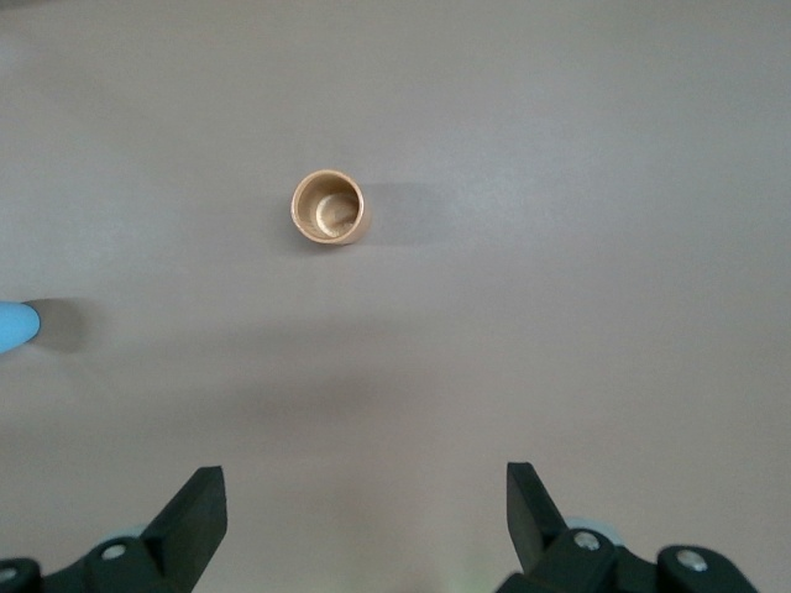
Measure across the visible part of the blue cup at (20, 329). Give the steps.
Actual size ≈ 5.5 cm
Edge pixels: (20, 304), (20, 344)
Size in pixels = 344 − 304 = 40 px
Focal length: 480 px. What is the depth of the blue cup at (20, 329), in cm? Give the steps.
Depth = focal length × actual size / size in pixels = 480 × 5.5 / 40 = 66.0 cm
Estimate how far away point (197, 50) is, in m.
0.635
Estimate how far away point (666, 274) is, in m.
0.653
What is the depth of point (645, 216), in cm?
64.4
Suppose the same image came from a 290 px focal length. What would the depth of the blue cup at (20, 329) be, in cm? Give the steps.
Depth = focal length × actual size / size in pixels = 290 × 5.5 / 40 = 39.9 cm
